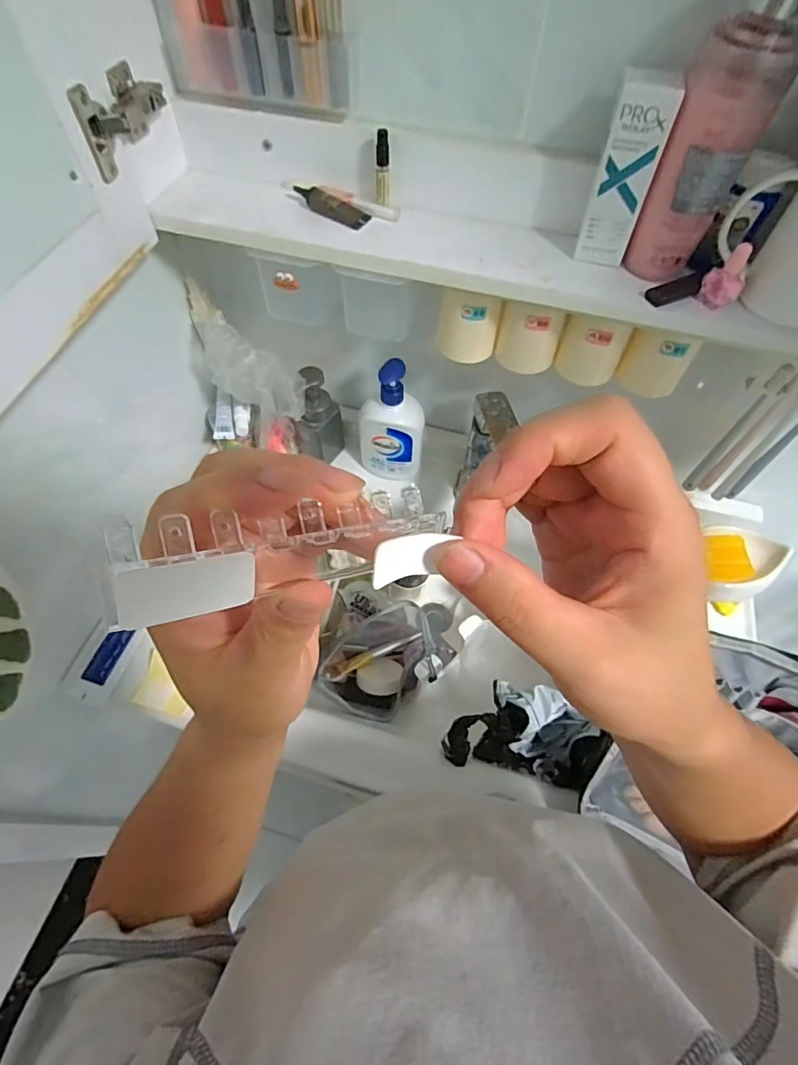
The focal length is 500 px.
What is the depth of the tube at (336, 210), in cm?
48.2
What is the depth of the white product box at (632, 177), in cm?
40.6
